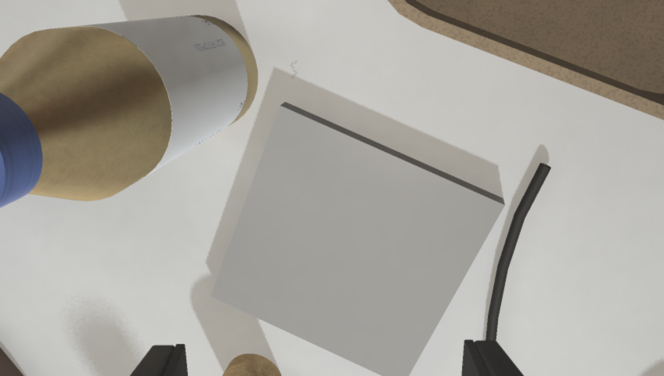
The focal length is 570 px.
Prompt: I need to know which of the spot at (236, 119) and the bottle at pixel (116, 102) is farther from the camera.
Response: the spot at (236, 119)

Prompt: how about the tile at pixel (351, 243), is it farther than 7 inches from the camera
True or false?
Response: true

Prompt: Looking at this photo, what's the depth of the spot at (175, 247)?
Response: approx. 12.0 inches

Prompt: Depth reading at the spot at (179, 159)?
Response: approx. 11.3 inches

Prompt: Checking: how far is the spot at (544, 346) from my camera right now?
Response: approx. 11.1 inches

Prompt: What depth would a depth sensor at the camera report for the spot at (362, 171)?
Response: approx. 10.3 inches

